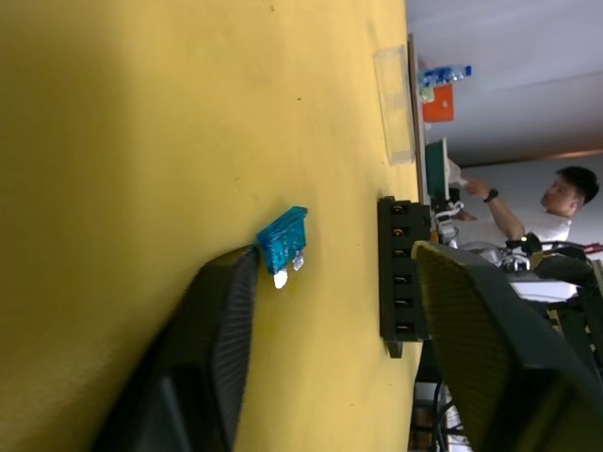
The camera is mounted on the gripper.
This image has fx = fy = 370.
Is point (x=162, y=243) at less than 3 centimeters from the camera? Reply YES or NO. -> NO.
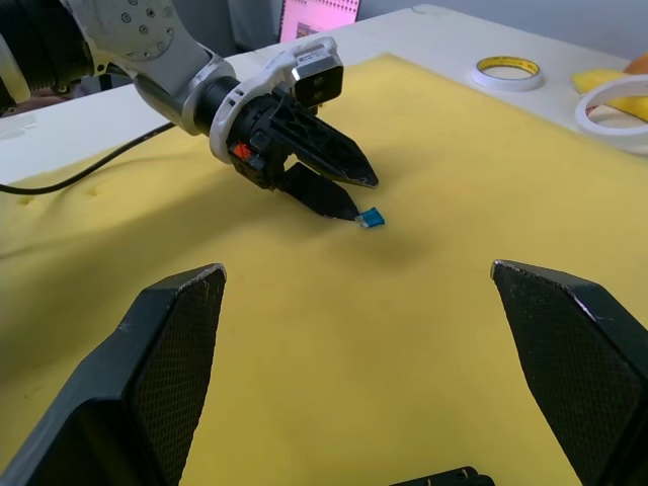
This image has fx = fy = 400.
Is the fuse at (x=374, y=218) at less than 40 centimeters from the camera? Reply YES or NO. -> YES.
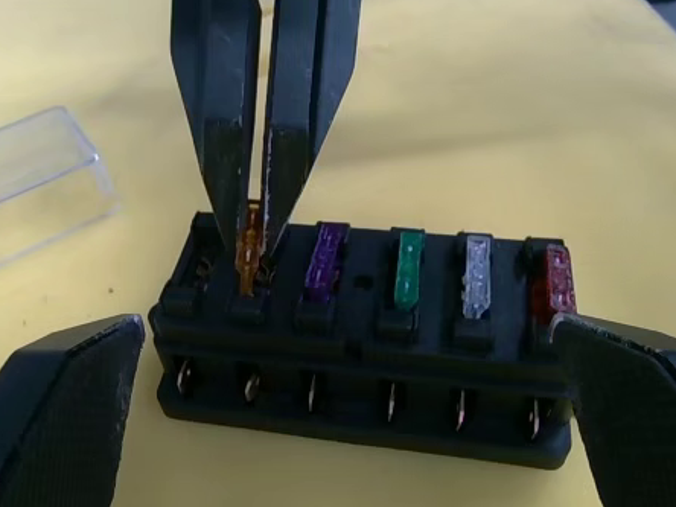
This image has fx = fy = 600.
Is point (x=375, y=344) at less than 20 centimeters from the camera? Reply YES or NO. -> YES.
